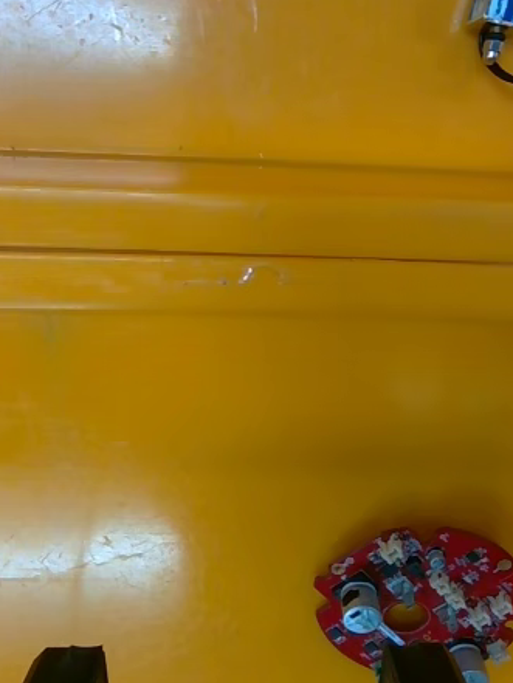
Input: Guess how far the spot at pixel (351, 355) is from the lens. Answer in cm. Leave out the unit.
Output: 23.3
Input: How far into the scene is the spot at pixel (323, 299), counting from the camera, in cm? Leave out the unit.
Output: 15.9
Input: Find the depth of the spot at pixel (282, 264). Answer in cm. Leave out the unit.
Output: 15.5
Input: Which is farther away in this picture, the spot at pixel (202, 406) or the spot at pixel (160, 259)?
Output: spot at pixel (202, 406)
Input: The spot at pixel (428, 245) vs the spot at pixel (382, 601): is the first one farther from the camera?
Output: No.
